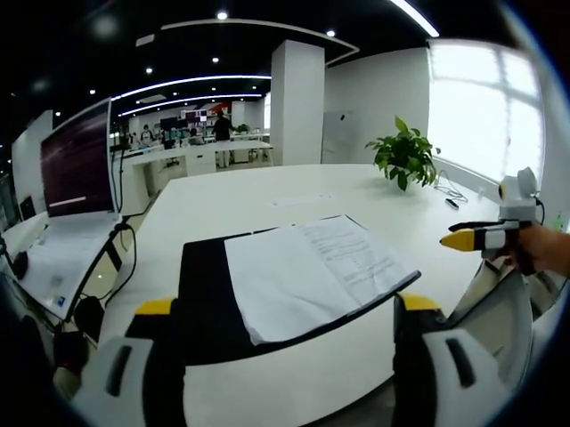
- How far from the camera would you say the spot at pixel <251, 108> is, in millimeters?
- 6162 mm
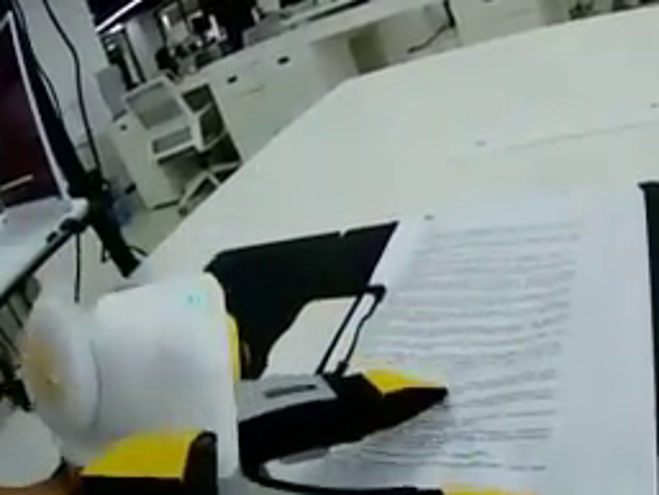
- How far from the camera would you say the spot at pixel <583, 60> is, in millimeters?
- 707 mm
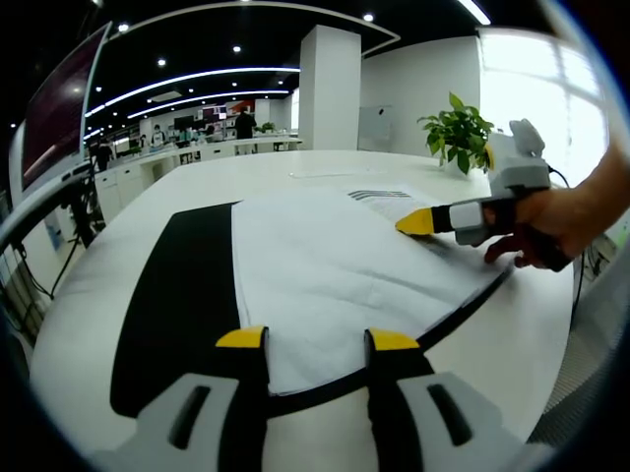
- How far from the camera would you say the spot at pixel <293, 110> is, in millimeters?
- 5860 mm
